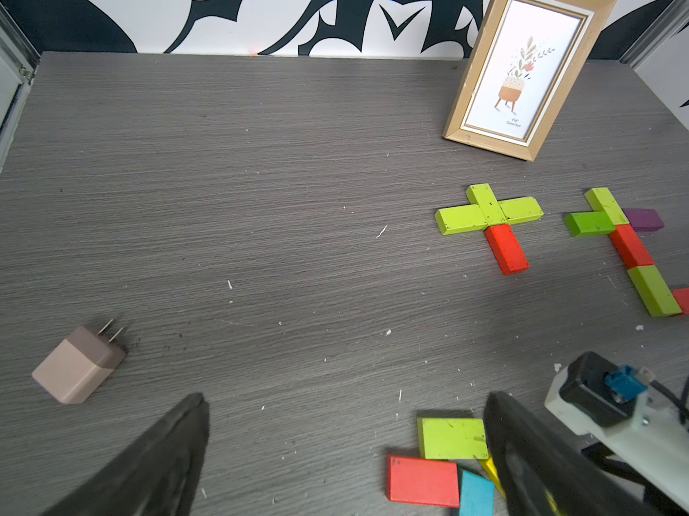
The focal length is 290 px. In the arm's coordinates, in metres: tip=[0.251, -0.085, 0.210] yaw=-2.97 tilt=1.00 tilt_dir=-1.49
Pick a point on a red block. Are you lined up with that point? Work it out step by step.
Red block: pixel (421, 482)
Spot straight below the gripper: (312, 421)
Error right in the picture ≈ 0.093 m
Error up in the picture ≈ -0.043 m
Picture right, in the arm's axes = (cos(yaw), sin(yaw)) = (cos(-2.97), sin(-2.97)) = (-0.985, -0.171)
Picture up, in the arm's axes = (-sin(yaw), cos(yaw)) = (0.171, -0.985)
Move = error right · picture right + error up · picture up = 0.093 · (-0.985, -0.171) + (-0.043) · (0.171, -0.985) = (-0.099, 0.026) m
Target = tip + move = (0.251, -0.085) + (-0.099, 0.026) = (0.152, -0.059) m
Distance to move = √((-0.099)² + 0.026²) = 0.102 m
Lined up (within 0.02 m)? 0.102 ≥ 0.02, so no
